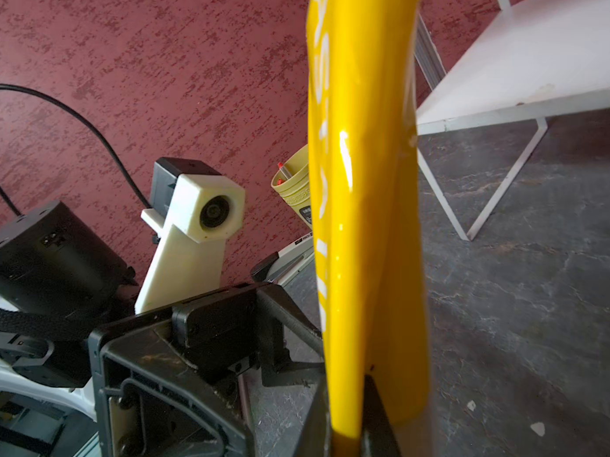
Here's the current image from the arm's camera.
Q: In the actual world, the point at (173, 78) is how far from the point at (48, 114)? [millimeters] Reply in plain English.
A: The direct distance between the point at (173, 78) and the point at (48, 114) works out to 202 mm.
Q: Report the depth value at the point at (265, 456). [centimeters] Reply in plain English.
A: Relative to the camera, the point at (265, 456) sits at a depth of 34.9 cm.
